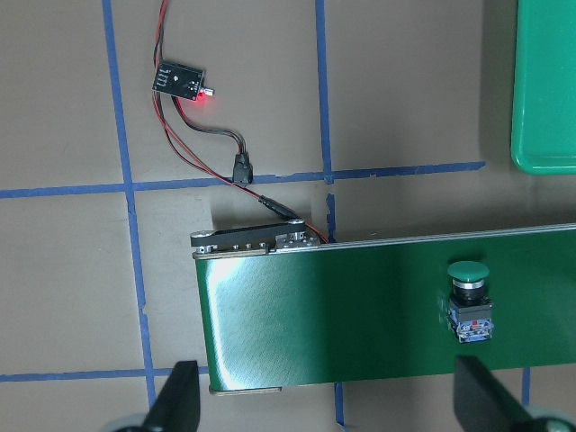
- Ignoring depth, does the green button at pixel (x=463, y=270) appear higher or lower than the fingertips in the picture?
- The green button at pixel (x=463, y=270) is higher in the picture.
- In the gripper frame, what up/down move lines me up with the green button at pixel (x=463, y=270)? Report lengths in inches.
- Shift 1.0 inches down.
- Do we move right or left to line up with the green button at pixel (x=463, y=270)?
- Hmm, right.
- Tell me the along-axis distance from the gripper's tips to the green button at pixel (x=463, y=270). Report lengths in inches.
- Estimated 10.5 inches.
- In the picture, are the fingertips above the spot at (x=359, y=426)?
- Yes.
